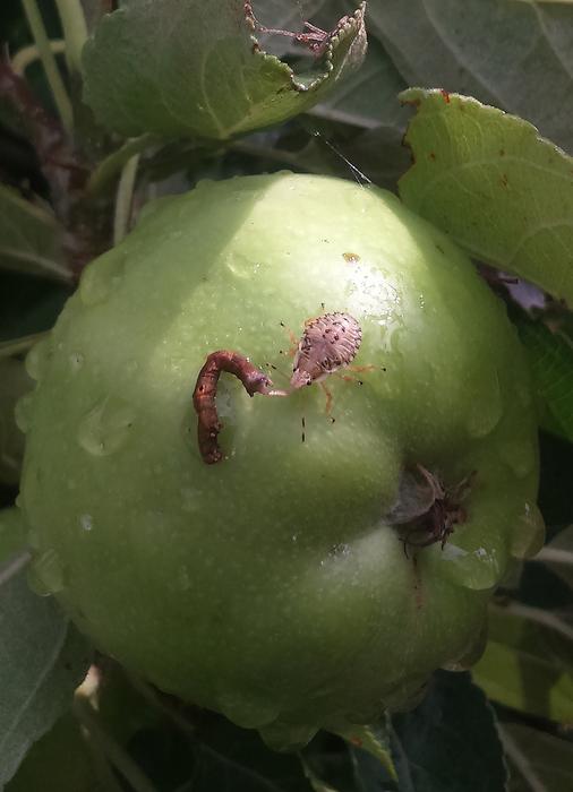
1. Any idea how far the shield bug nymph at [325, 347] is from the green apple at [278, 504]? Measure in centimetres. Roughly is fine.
2
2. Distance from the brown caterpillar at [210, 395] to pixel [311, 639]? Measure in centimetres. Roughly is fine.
3
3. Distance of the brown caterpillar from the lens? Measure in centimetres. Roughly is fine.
18
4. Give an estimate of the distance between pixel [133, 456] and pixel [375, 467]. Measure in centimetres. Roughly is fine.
3
